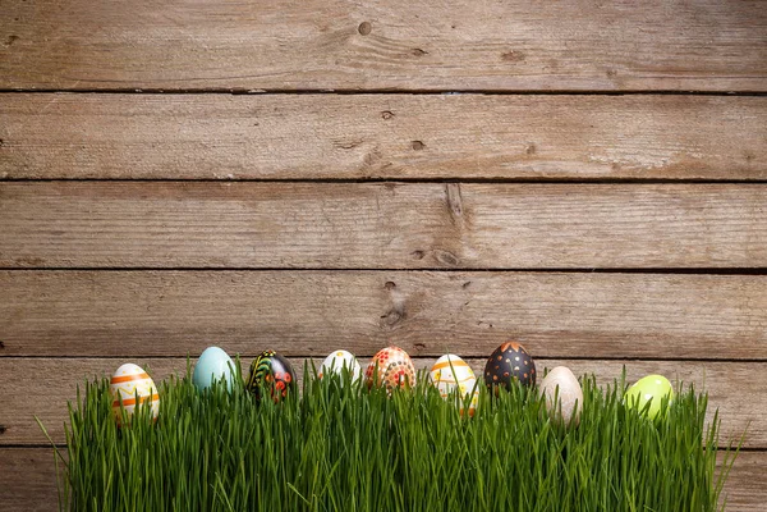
The vector from the dark brown egg with white dots at (509, 366) to the green egg at (650, 393) has a length of 13.1 centimetres.
The camera's distance to the green egg at (650, 393) comes out to 114.6 centimetres.
The direct distance between the painted egg shell at (132, 389) and the beige egg at (564, 396) works out to 38.1 centimetres.
